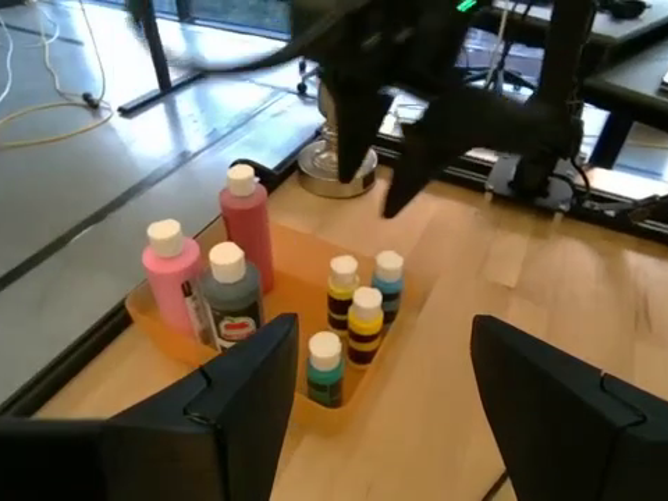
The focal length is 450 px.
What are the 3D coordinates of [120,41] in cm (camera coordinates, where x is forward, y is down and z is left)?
(359.7, -166.3, 169.6)

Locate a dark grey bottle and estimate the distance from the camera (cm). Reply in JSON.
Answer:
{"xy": [231, 295], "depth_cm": 37.0}

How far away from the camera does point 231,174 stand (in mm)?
452

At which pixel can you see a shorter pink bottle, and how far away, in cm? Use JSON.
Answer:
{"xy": [171, 279], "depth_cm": 39.2}

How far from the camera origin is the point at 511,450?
0.085 metres

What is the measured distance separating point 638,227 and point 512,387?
2.271 feet

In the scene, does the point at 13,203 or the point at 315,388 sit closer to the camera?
the point at 315,388

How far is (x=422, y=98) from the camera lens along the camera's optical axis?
27.6 centimetres

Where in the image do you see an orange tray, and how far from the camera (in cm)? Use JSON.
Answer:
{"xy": [152, 316], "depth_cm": 44.9}

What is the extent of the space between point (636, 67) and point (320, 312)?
0.922 m

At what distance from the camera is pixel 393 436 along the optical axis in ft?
1.383

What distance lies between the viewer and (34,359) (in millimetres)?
1450

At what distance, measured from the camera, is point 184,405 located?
0.204 feet

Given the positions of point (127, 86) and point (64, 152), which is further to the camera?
point (127, 86)

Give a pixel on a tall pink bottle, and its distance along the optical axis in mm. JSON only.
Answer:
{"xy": [247, 221], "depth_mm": 470}

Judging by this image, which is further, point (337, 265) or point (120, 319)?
point (120, 319)

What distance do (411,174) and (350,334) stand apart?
0.708 feet

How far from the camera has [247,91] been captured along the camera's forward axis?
3.042m

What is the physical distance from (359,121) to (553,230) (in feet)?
1.494

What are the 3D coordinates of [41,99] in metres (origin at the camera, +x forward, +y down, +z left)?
(2.874, -0.957, 1.857)

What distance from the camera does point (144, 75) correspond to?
3.158 meters
